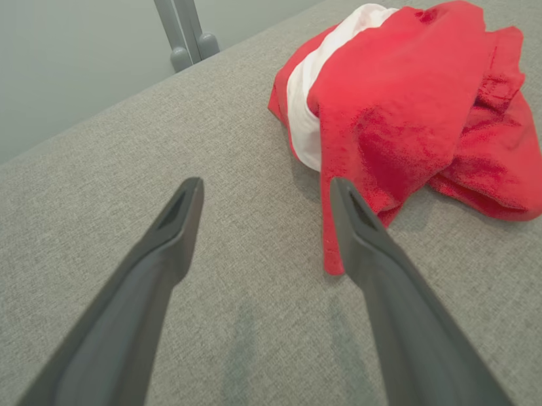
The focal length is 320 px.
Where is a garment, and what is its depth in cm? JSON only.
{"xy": [397, 102], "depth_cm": 14.7}
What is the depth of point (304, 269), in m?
0.182
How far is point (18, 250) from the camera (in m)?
0.218
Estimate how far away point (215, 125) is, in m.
0.275
